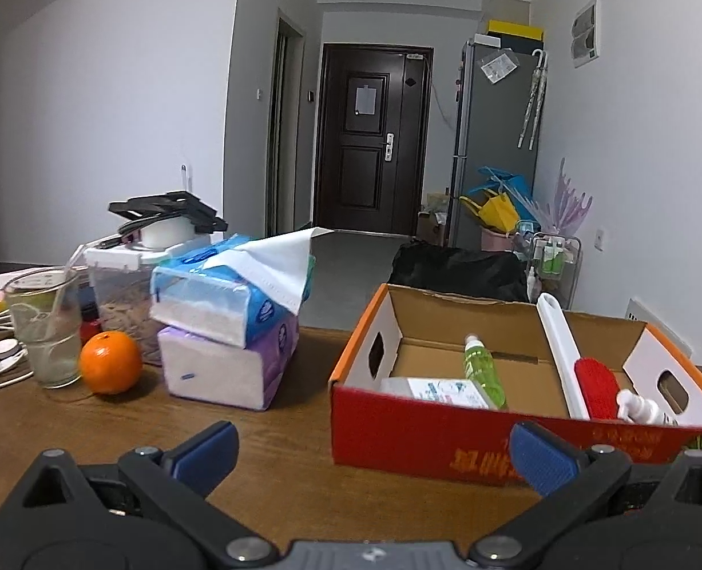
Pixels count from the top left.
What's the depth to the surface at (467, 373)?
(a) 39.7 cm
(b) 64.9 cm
a
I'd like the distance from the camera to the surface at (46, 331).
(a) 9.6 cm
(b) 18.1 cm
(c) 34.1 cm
c
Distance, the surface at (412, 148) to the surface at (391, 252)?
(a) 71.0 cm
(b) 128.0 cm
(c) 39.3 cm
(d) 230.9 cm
b
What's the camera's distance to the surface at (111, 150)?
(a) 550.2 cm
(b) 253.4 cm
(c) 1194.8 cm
b
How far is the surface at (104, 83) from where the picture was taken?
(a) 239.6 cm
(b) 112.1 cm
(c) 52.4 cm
a
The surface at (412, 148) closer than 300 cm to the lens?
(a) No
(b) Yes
a
